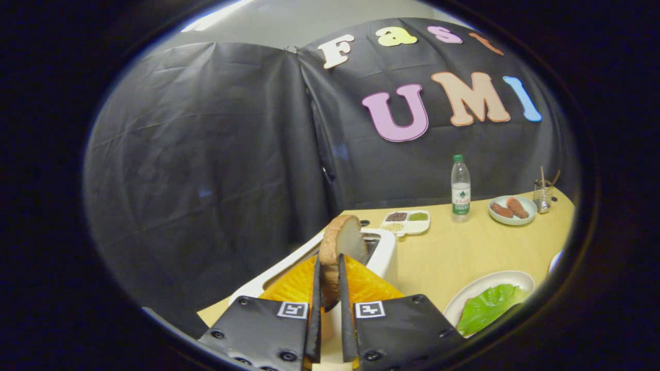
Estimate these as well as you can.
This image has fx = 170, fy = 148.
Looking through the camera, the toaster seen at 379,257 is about 15.8 centimetres away.
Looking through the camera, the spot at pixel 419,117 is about 66.7 centimetres away.
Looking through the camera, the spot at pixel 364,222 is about 60.2 centimetres away.
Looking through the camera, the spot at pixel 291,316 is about 5.5 centimetres away.
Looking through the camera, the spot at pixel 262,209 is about 66.5 centimetres away.
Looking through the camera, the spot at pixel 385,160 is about 83.5 centimetres away.
